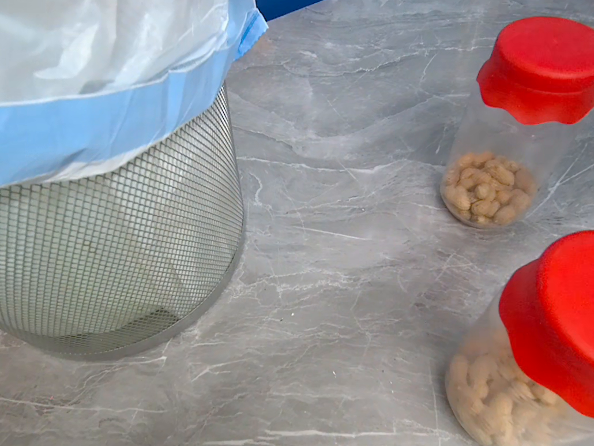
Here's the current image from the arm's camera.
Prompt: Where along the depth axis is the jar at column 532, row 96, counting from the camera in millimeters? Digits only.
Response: 237

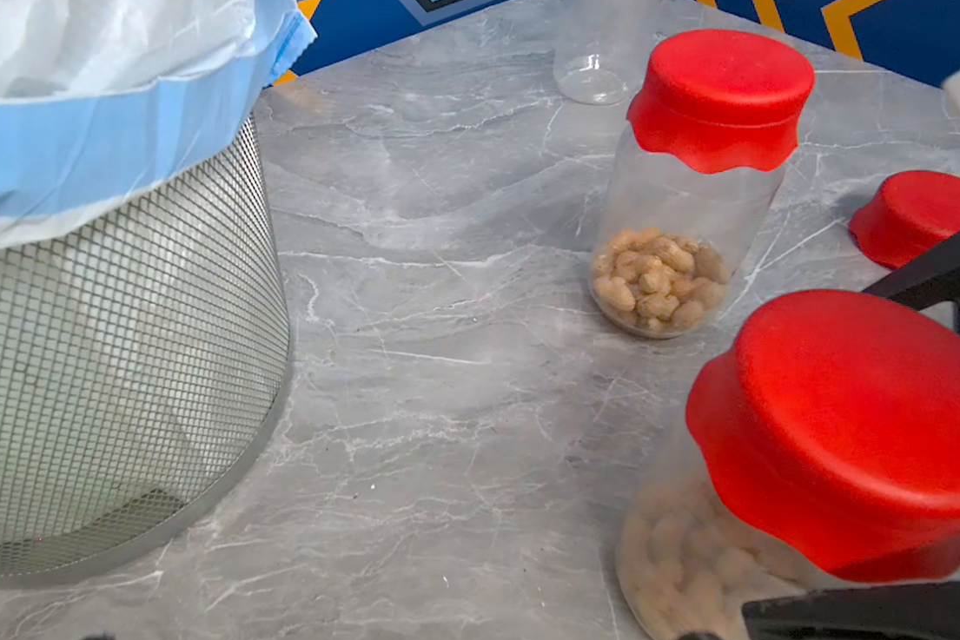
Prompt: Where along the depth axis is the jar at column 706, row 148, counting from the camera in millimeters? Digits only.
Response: 247

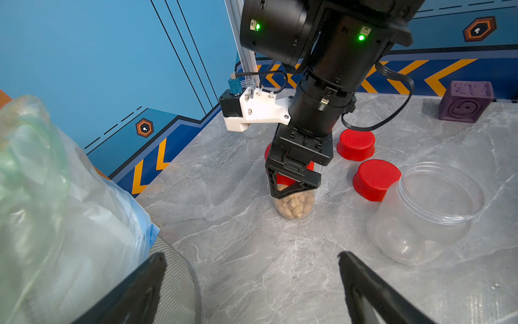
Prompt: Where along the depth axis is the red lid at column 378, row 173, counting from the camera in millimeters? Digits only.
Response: 315

